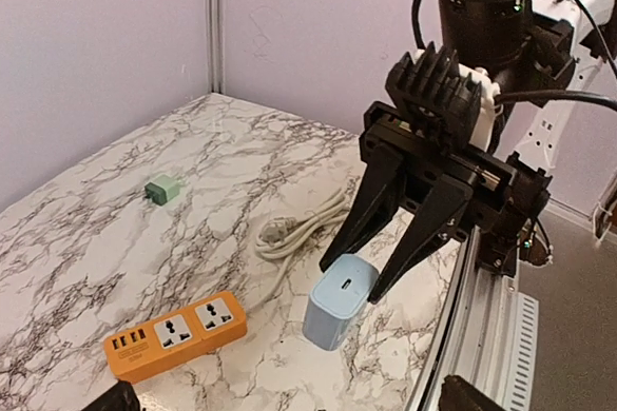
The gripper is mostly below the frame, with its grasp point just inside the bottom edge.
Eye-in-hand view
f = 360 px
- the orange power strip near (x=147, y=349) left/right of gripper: Left
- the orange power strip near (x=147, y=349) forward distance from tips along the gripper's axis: 7.2 inches
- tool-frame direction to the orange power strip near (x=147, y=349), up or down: Down
